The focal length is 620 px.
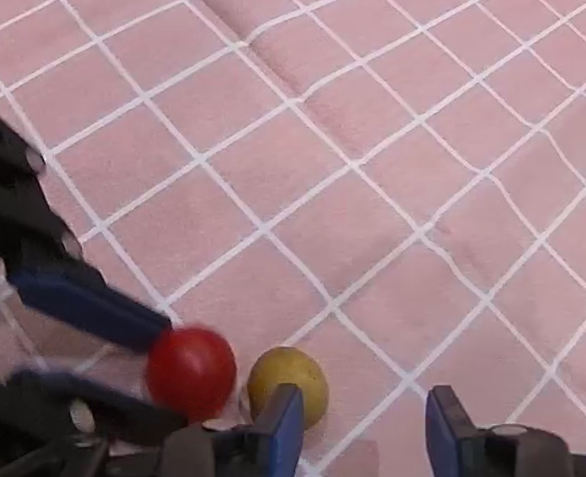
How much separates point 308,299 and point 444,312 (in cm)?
5.0

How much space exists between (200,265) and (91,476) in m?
0.134

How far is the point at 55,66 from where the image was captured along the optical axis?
248 millimetres

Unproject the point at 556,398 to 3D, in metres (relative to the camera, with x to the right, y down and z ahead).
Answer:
(0.097, 0.060, 0.216)

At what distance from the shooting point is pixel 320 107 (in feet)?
0.849

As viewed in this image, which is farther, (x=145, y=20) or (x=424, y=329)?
(x=145, y=20)

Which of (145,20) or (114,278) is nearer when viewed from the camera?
(114,278)

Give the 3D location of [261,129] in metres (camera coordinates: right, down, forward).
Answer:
(-0.013, -0.043, 0.248)

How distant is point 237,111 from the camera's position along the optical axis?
0.251 meters

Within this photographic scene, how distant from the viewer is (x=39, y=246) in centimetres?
16.1

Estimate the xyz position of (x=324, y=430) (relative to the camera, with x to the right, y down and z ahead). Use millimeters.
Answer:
(10, 62, 199)

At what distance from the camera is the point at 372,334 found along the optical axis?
21.7cm

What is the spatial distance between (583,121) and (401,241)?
0.414ft

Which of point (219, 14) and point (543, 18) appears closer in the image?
point (219, 14)

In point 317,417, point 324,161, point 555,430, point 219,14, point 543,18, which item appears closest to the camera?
point 317,417

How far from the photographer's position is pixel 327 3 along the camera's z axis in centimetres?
28.8

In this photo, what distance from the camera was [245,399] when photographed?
0.198 metres

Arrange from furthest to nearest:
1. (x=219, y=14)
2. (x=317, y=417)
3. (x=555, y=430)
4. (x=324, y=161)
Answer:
1. (x=219, y=14)
2. (x=324, y=161)
3. (x=555, y=430)
4. (x=317, y=417)

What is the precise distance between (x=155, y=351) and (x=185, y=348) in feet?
0.033

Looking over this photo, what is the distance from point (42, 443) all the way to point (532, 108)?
0.255 m

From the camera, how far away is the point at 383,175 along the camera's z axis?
24.8 cm

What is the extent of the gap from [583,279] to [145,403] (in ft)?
0.593

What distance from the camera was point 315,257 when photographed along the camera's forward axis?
22.7 cm
